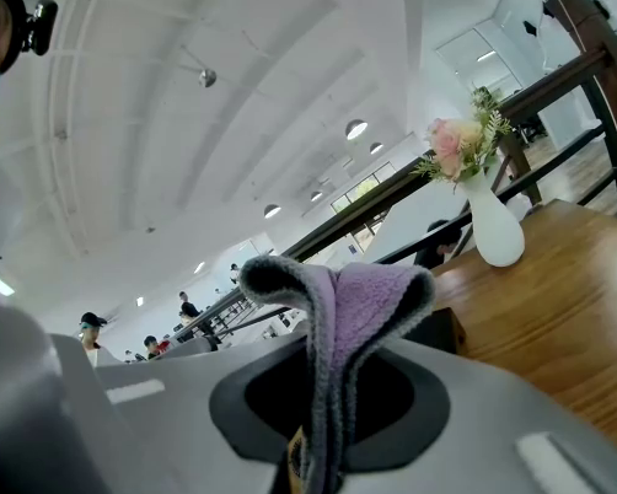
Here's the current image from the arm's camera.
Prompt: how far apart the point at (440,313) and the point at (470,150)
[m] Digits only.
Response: 0.28

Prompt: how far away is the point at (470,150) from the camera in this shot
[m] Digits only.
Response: 0.23

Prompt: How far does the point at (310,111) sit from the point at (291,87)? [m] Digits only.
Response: 0.80

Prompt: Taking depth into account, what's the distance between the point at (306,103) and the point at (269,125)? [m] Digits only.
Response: 0.98

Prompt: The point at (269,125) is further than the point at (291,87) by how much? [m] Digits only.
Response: 0.78

